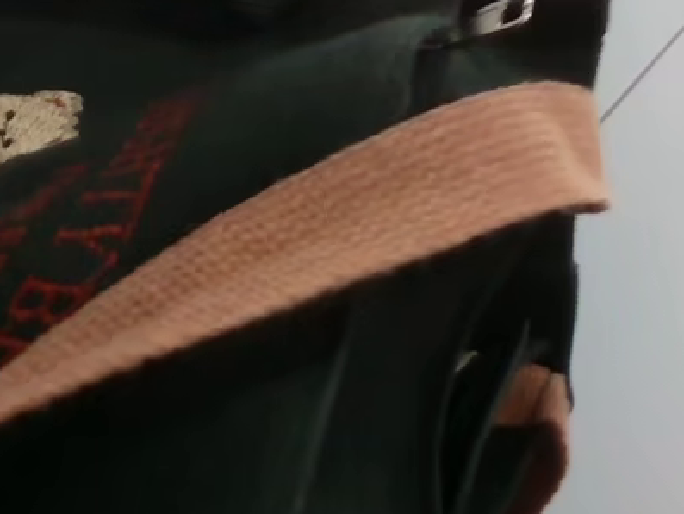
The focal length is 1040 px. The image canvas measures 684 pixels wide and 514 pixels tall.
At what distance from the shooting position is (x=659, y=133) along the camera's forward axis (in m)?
0.70

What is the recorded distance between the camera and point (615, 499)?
58.8 cm

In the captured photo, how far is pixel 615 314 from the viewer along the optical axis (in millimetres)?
644

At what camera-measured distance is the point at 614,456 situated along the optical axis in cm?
60.0

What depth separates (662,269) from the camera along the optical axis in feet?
2.14

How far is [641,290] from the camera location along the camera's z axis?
64.8 centimetres

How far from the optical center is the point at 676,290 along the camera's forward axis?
64.3 centimetres

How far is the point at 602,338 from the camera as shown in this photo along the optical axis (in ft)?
2.09

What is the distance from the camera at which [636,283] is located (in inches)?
25.65
